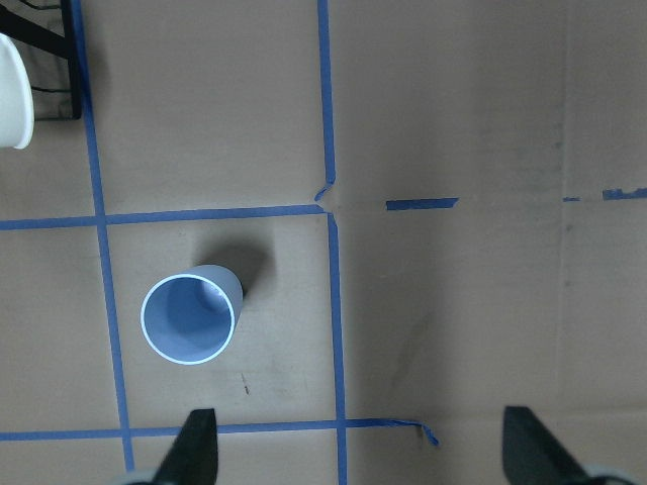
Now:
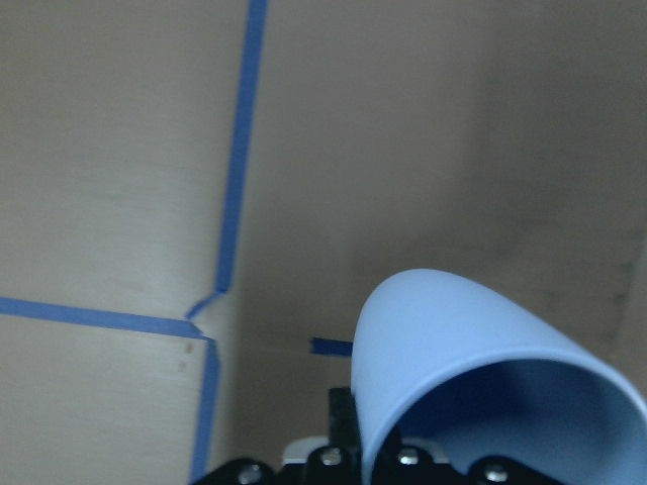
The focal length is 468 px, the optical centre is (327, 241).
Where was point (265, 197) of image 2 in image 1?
[345, 124]
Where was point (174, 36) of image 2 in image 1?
[282, 45]
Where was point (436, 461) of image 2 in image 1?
on the gripper
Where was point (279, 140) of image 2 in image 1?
[348, 91]
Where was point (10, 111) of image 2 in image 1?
[201, 103]
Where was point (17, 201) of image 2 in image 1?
[211, 153]
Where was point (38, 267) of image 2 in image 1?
[227, 188]
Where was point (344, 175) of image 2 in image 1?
[387, 103]
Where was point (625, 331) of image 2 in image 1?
[567, 163]
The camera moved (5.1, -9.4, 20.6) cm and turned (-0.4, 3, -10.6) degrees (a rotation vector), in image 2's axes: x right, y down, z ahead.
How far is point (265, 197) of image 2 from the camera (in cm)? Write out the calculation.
Match in image 1: (345, 124)
Lens distortion: small
Without the rotation = (345, 124) rotated by (0.4, -3, 10.6) degrees = (342, 124)
Disparity in x = 342 − 265 = 77 px
Pixels from centre = 342 − 327 = 15 px
Depth = (focal length × move right − pixels from centre × move ahead) / disparity = (468 × 5.1 − 15 × 20.6) / 77 = (2386.8 − 309) / 77 = 2077.8 / 77 = 27.0 cm
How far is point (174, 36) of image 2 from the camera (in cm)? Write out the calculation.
Match in image 1: (282, 45)
Lens distortion: small
Without the rotation = (282, 45) rotated by (0.4, -3, 10.6) degrees = (295, 33)
Disparity in x = 295 − 174 = 121 px
Pixels from centre = 295 − 327 = -32 px
Depth = (focal length × move right − pixels from centre × move ahead) / disparity = (468 × 5.1 − (-32) × 20.6) / 121 = (2386.8 − (-659.2)) / 121 = 3046 / 121 = 25.2 cm
